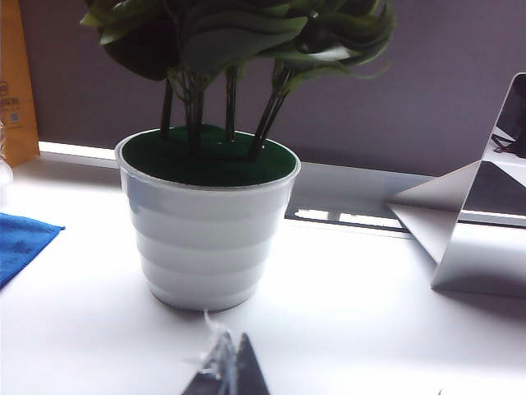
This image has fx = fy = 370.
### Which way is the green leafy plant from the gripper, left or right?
Left, as far as I can tell.

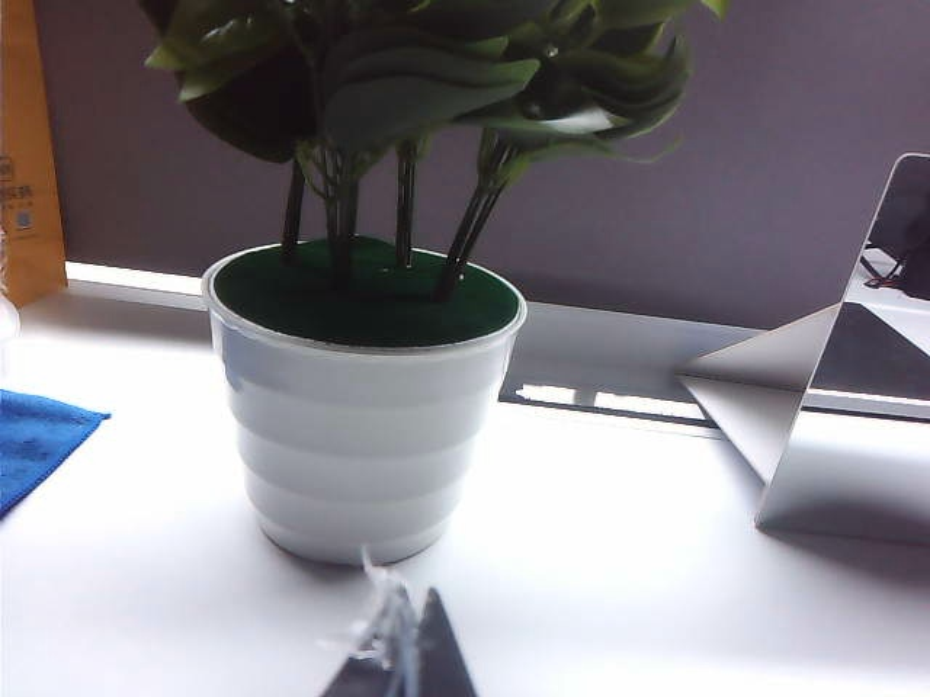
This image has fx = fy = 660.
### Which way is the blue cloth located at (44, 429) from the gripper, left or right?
Left, as far as I can tell.

